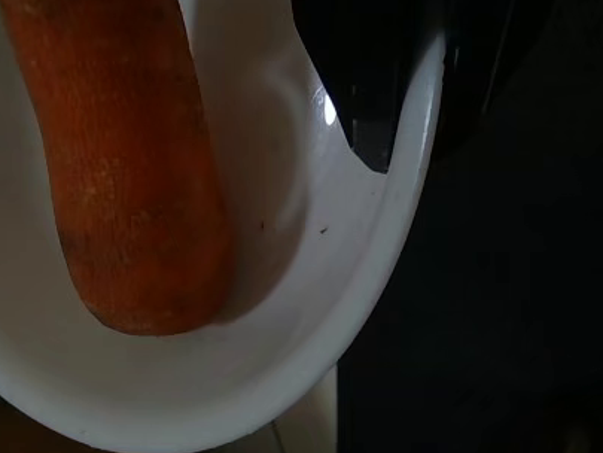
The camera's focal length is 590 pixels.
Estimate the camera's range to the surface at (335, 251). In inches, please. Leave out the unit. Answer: 4.3
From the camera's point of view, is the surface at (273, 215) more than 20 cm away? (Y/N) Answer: N
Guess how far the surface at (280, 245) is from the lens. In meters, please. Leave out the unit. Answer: 0.123
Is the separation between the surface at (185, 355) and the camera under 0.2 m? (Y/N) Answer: Y
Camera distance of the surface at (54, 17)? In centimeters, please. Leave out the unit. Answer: 9.7
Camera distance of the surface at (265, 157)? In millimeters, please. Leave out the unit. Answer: 128
